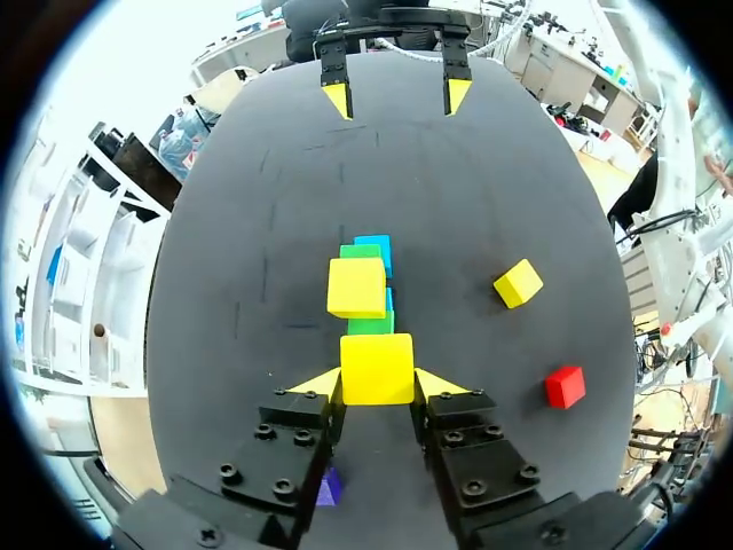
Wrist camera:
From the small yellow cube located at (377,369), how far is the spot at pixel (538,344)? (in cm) roughly 18.2cm
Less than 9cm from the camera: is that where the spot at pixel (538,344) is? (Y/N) N
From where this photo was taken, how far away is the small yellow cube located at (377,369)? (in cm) roughly 10.7cm
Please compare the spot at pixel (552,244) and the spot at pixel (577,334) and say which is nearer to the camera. the spot at pixel (577,334)
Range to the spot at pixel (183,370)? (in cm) roughly 20.6cm
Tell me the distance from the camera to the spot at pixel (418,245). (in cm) roughly 23.2cm
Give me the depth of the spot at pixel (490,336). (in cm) roughly 20.1cm
